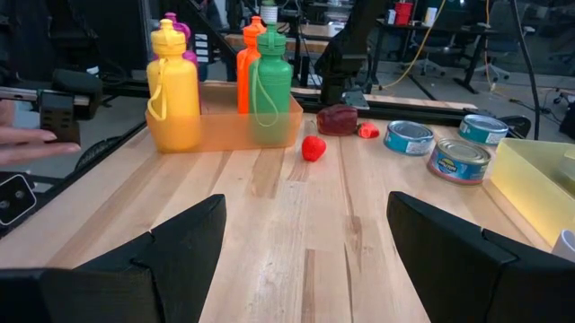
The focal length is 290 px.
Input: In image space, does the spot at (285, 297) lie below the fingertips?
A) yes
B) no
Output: A
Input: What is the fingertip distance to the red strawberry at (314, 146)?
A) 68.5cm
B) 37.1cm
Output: B
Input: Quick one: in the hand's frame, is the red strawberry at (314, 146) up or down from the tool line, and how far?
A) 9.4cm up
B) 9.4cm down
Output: B
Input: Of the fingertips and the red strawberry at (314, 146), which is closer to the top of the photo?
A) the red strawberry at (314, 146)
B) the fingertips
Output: A
